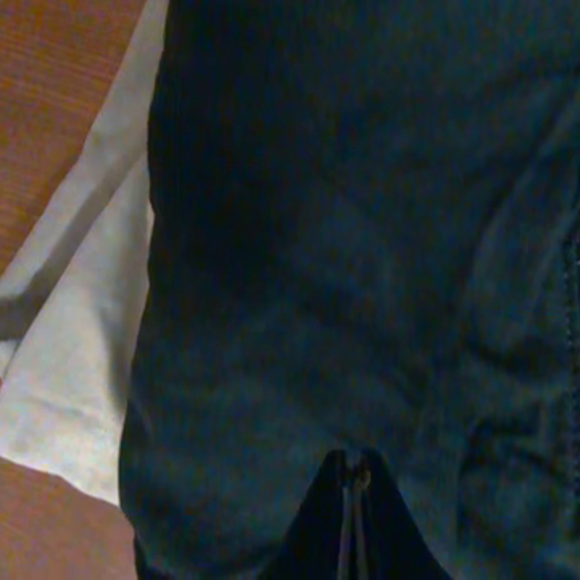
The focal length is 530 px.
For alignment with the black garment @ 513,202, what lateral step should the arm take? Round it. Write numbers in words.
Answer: six centimetres to the right
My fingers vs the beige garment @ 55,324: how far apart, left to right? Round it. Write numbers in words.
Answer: twelve centimetres to the left
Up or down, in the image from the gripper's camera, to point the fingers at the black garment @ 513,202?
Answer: up
